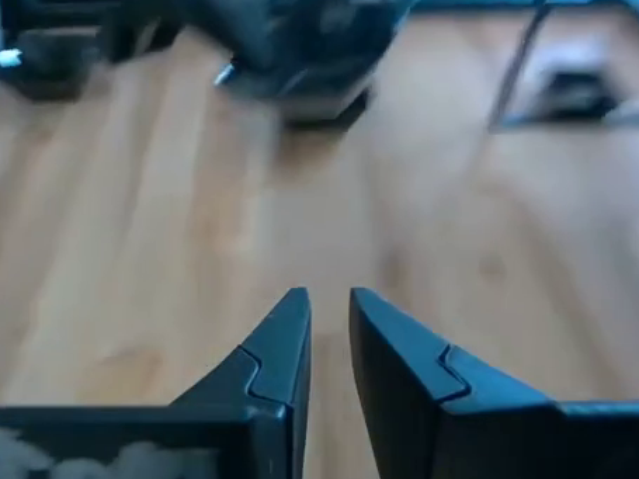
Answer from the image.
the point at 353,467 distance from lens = 23.6 cm.
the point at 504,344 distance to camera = 28.2 cm.
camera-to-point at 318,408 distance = 25.5 cm.
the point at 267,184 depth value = 36.4 cm.
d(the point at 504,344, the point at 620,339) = 7.1 cm.
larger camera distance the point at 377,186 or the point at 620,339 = The point at 377,186.
